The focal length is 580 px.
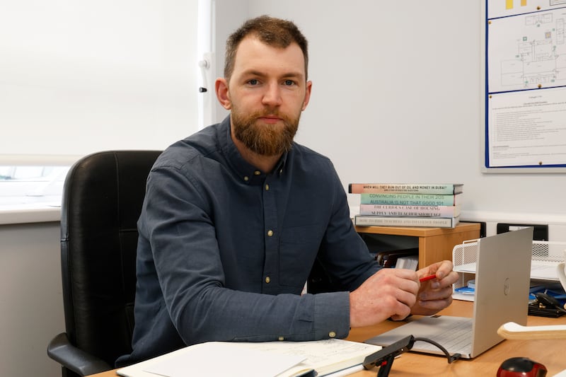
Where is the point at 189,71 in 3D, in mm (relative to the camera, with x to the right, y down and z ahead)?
(-391, -487, 2436)

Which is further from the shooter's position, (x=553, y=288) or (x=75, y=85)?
(x=75, y=85)

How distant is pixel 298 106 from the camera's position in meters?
1.36

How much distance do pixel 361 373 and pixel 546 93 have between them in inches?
51.4

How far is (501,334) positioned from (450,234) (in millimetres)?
976

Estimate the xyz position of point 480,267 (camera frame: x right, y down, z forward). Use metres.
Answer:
(0.32, 0.13, 0.94)

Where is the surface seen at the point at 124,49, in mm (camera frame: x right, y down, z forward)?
(-592, -519, 2184)

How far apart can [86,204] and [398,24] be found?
1.35 m

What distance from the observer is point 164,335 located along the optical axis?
4.02 ft

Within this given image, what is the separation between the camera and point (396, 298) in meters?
1.04

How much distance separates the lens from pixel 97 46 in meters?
2.09

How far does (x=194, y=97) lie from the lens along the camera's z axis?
2.46 metres

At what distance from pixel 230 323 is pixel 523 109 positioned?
1.29m

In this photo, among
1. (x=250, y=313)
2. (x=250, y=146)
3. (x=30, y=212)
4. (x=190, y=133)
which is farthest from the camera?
(x=190, y=133)

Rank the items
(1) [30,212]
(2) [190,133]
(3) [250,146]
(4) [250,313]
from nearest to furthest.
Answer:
1. (4) [250,313]
2. (3) [250,146]
3. (1) [30,212]
4. (2) [190,133]

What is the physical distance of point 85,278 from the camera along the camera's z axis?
135 cm

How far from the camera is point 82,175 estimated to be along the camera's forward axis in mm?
1385

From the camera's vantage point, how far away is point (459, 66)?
2008 millimetres

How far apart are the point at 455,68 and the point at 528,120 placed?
316mm

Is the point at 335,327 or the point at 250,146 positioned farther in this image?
the point at 250,146

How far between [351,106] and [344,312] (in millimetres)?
1377

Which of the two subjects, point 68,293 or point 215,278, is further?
point 68,293

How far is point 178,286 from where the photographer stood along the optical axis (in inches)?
43.0
